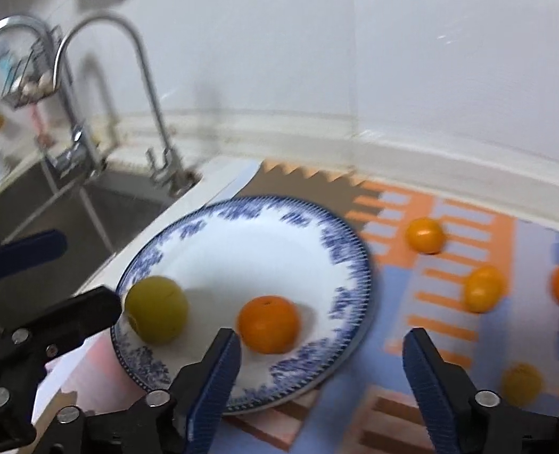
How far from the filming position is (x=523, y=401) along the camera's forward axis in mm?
132

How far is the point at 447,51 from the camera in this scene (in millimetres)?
247

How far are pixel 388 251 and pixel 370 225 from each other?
0.119ft

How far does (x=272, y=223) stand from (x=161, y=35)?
34.8 centimetres

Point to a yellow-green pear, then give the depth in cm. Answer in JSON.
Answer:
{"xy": [156, 309], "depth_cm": 20.9}

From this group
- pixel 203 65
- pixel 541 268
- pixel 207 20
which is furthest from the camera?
pixel 203 65

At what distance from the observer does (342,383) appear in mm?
184

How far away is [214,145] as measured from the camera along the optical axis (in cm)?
46.8

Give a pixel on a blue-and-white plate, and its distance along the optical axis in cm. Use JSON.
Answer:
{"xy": [348, 252], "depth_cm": 25.7}

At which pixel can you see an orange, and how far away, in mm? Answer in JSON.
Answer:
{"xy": [269, 323], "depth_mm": 192}

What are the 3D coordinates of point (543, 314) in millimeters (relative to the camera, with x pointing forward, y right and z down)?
(184, 200, 66)

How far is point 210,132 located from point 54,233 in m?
0.34

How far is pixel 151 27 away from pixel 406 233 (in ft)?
1.51

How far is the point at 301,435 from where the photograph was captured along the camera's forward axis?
162mm

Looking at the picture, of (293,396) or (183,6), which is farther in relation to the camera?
(183,6)

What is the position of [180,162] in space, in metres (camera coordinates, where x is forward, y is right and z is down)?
(0.420, -0.133, -0.086)

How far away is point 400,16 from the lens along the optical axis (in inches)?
9.80

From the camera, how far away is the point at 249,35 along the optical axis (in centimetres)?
34.5

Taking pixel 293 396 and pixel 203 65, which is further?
pixel 203 65

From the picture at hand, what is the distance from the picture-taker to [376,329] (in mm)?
210
